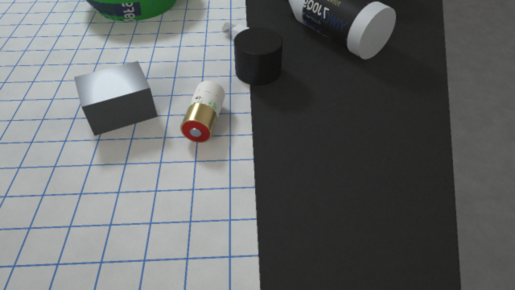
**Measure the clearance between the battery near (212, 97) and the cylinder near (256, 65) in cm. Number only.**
3.5

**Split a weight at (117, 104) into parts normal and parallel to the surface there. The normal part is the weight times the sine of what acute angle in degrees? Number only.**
0

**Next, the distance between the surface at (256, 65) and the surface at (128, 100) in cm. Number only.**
11.6

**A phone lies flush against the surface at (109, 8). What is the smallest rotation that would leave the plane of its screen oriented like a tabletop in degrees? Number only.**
66

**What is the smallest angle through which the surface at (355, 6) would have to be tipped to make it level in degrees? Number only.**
28

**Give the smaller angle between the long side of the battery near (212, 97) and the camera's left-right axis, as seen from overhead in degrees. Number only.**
81

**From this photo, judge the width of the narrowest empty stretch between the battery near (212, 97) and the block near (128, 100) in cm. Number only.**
3.0

